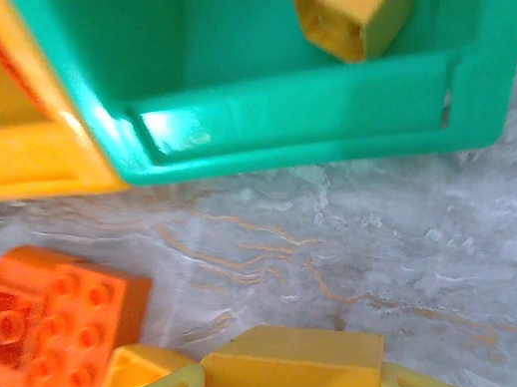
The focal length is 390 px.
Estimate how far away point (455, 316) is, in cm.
13.6
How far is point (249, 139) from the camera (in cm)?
11.9
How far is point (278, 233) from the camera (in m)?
0.153
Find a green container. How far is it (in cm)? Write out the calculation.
Pixel: (252, 109)
Endpoints: (69, 92), (509, 92)
Span in the image = 509 − 69 = 440 px
Actual span ≈ 12.0 cm
Depth = focal length × actual span ÷ span in the image = 390 × 12.0 ÷ 440 = 10.6 cm
